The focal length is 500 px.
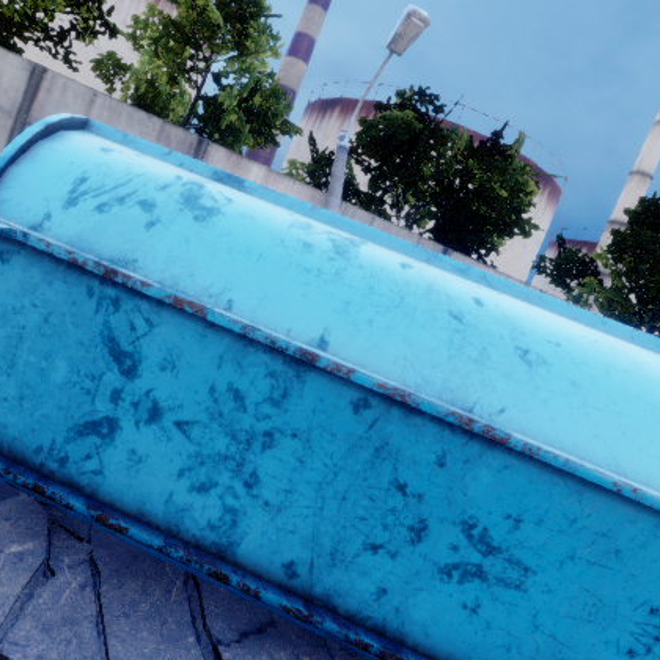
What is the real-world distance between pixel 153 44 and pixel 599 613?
15.6 metres

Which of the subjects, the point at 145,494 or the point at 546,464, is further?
the point at 145,494

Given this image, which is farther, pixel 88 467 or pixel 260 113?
pixel 260 113

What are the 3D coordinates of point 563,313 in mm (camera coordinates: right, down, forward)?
(1580, -136, 3578)

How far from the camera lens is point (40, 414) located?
2.87 metres

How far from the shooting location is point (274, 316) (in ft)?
8.85

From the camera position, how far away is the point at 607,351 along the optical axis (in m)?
3.18

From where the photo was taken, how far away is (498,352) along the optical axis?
287cm

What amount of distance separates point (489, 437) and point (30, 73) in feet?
29.1

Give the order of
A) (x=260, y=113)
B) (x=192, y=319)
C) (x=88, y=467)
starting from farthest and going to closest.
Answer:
(x=260, y=113) → (x=88, y=467) → (x=192, y=319)

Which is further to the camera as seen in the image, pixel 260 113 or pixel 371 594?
pixel 260 113

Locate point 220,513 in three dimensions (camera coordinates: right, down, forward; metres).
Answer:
(-0.62, 1.00, 2.90)

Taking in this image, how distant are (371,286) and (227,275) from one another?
2.74 feet

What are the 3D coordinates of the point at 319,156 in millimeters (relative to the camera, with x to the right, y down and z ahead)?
(-371, -5862, 16318)

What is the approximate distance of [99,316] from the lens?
272 centimetres

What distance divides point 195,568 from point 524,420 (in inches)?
76.2

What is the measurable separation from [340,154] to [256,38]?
7.78 m

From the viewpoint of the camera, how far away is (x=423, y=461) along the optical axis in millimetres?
2746

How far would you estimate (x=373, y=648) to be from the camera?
289cm

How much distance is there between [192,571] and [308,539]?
0.83m

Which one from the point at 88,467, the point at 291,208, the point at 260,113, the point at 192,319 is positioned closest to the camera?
the point at 192,319

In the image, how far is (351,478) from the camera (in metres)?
2.79

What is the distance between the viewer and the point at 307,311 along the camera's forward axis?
274cm
